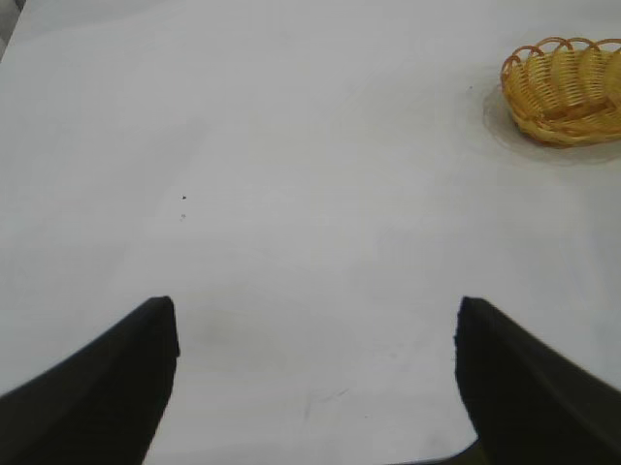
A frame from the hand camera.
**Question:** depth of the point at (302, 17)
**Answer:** 59.0 centimeters

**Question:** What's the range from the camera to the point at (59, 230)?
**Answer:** 43.0 centimeters

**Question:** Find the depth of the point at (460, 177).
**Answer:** 44.7 centimeters

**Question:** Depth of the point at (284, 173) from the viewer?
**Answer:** 45.6 centimeters

